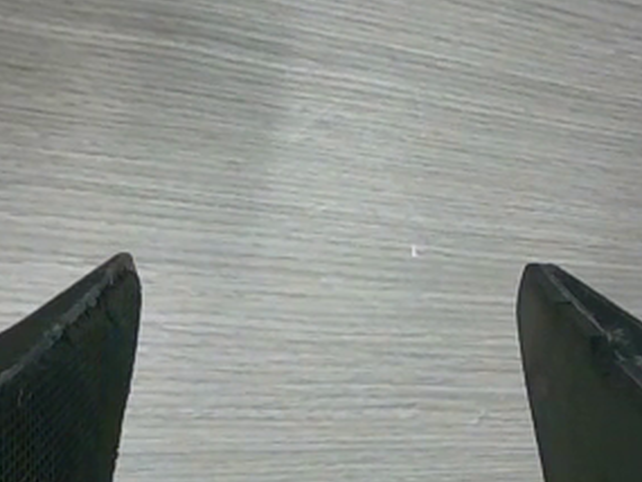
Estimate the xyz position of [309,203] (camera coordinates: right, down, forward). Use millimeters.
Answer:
(-3, -11, 265)

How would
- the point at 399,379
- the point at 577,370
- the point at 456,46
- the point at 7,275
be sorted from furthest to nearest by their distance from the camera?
the point at 399,379
the point at 456,46
the point at 7,275
the point at 577,370

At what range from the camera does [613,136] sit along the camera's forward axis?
0.969 feet

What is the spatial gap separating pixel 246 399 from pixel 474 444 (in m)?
0.09

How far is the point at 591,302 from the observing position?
122 millimetres

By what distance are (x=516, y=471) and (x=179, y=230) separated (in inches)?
6.25

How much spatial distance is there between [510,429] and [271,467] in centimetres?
8.9

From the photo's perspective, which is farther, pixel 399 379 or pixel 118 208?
pixel 399 379

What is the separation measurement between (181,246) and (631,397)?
0.18 metres

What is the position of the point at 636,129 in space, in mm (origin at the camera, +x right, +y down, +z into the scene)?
(108, -38, 298)

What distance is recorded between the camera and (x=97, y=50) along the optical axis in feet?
0.76

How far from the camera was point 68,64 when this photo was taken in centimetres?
22.9

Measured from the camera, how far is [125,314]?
14.4 centimetres

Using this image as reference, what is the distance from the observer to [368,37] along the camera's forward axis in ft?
0.83

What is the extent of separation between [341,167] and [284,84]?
31mm

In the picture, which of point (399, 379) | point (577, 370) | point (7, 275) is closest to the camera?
point (577, 370)

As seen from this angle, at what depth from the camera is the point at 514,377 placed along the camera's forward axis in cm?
31.2

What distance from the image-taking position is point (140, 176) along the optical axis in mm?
245

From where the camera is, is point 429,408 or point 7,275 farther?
point 429,408

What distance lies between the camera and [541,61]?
0.28 meters

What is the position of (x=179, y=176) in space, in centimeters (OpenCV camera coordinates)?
(-3.9, -1.8, 24.8)

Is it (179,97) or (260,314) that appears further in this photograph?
(260,314)

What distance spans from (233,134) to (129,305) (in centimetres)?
11.0
